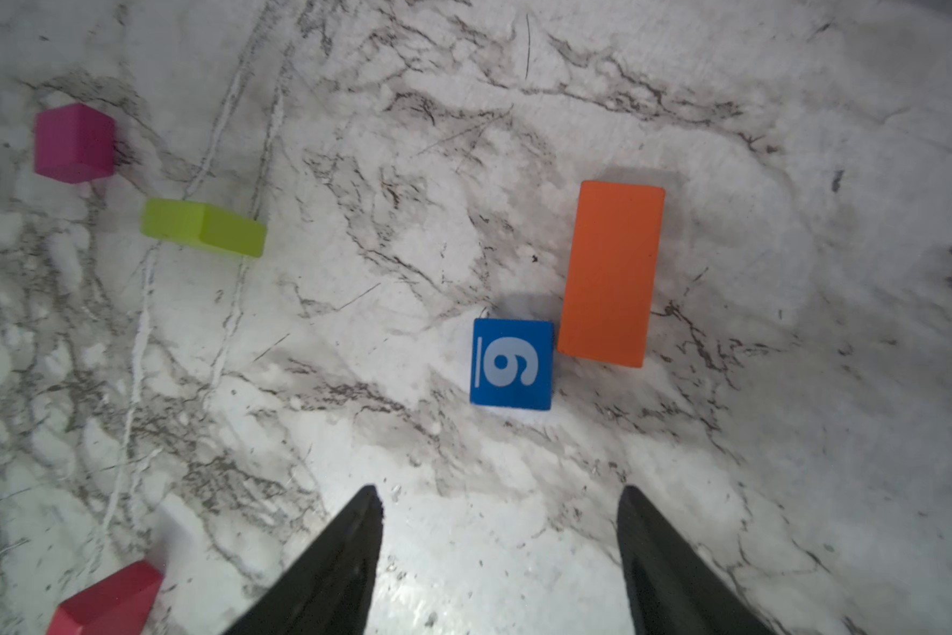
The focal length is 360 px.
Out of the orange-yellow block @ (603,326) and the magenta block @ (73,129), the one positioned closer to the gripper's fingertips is the orange-yellow block.
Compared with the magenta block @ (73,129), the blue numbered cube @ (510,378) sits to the right in the photo.
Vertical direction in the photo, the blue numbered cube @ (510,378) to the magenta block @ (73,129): up.
